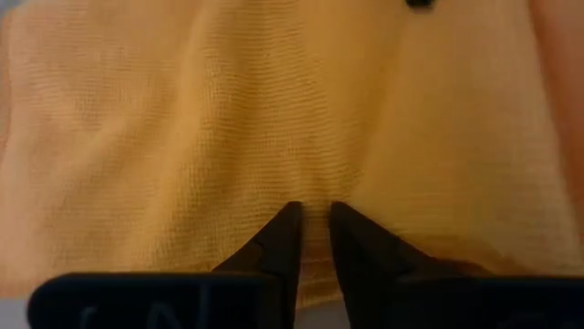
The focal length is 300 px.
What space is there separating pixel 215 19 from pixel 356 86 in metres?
0.063

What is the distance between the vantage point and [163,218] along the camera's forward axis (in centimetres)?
10.6

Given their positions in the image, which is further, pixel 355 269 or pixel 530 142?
pixel 530 142

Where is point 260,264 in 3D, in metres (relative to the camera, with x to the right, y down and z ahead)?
(-0.007, 0.020, 0.062)

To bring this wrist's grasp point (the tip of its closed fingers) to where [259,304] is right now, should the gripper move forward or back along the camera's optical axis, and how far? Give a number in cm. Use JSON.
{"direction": "back", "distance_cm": 7.4}

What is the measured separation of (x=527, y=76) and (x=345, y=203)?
0.081 metres

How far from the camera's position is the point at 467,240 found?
10.0 cm

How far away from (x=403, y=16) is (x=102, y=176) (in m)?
0.134

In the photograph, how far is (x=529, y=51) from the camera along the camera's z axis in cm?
10.7

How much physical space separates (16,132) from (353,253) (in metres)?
0.141

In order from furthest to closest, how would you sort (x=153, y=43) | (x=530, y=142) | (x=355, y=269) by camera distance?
(x=153, y=43) > (x=530, y=142) > (x=355, y=269)

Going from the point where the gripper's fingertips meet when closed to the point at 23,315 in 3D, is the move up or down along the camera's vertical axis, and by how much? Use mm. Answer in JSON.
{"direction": "down", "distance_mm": 34}

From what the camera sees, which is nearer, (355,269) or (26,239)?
(355,269)

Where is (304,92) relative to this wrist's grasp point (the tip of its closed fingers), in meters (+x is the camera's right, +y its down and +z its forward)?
(-0.006, -0.048, 0.004)

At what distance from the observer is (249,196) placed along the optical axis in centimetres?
11.0

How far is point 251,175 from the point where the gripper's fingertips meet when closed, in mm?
31

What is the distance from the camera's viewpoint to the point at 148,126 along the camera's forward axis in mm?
119

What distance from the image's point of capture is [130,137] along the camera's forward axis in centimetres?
11.7

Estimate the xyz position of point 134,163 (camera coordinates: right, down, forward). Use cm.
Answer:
(-6.3, -0.2, 11.6)

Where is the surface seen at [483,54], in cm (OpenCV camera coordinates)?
(7.1, -4.2, 11.0)

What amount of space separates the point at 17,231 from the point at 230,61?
102 mm

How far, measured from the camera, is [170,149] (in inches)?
4.56

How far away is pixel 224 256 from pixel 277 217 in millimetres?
31

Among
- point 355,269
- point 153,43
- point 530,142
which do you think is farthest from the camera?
point 153,43

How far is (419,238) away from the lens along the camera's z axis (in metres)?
0.101

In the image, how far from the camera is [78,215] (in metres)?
0.109
